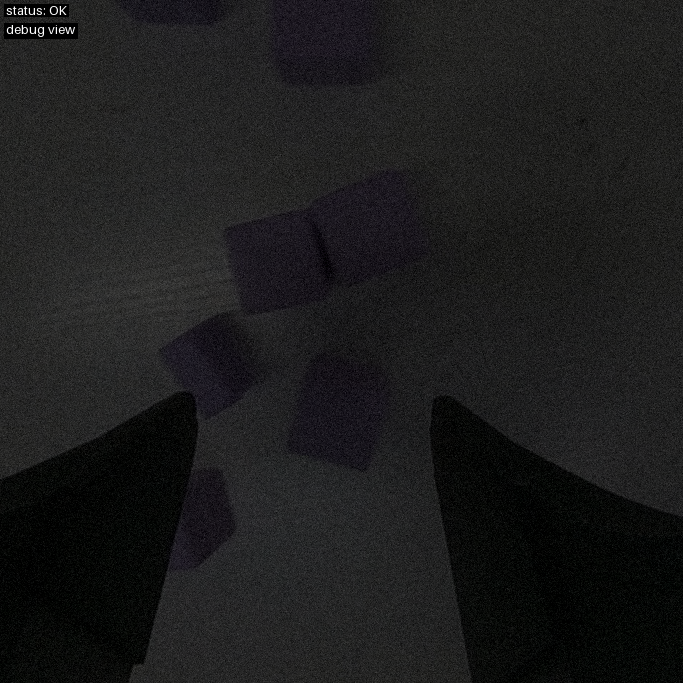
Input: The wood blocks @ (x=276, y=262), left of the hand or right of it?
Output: Left
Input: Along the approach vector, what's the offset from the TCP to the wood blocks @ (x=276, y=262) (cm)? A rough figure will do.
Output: About 5cm
